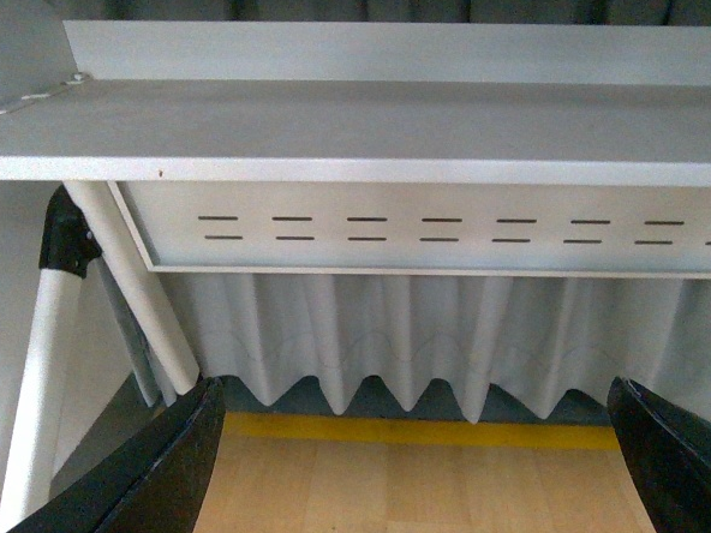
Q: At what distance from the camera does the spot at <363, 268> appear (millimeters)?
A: 616 millimeters
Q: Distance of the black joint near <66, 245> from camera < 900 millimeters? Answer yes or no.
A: yes
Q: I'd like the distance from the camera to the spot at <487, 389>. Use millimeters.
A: 768 millimeters
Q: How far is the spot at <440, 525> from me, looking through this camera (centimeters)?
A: 66.8 centimeters
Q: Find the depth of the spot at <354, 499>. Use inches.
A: 27.9 inches
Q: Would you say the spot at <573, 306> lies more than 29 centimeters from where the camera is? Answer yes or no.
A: yes
